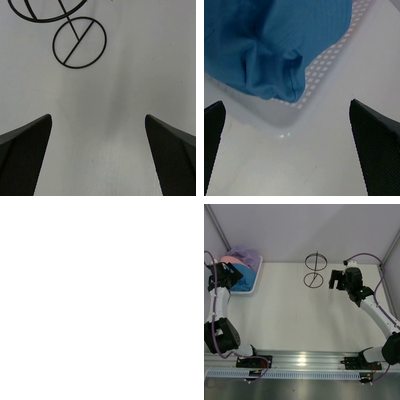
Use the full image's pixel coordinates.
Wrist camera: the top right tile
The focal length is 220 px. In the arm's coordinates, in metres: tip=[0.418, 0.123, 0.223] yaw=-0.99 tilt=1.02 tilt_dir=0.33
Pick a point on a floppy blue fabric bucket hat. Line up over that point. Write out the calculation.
Floppy blue fabric bucket hat: at (247, 14)
Going straight down, the gripper lands at: (247, 103)
Error right in the picture: about -0.016 m
Error up in the picture: about 0.081 m
Picture right, in the arm's axes = (cos(yaw), sin(yaw)) = (cos(-0.99), sin(-0.99)) = (0.549, -0.836)
Picture up, in the arm's axes = (-sin(yaw), cos(yaw)) = (0.836, 0.549)
Move = error right * picture right + error up * picture up = -0.016 * (0.549, -0.836) + 0.081 * (0.836, 0.549) = (0.059, 0.058) m
Goal = tip + move = (0.418, 0.123) + (0.059, 0.058) = (0.477, 0.181) m
Distance to move = sqrt(0.059^2 + 0.058^2) = 0.083 m
Lined up before the move (within 0.02 m)? 0.083 >= 0.02, so no
